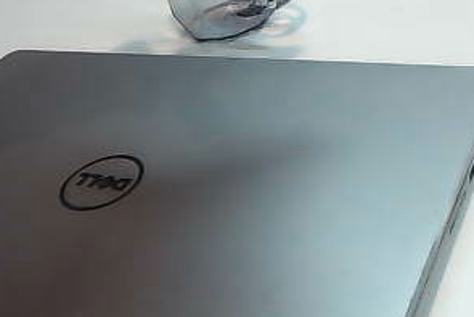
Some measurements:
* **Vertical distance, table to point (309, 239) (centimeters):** 2.2
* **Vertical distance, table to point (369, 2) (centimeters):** 0.0
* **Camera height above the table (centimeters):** 20.9
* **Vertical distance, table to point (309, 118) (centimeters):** 2.2
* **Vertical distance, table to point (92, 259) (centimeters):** 2.2
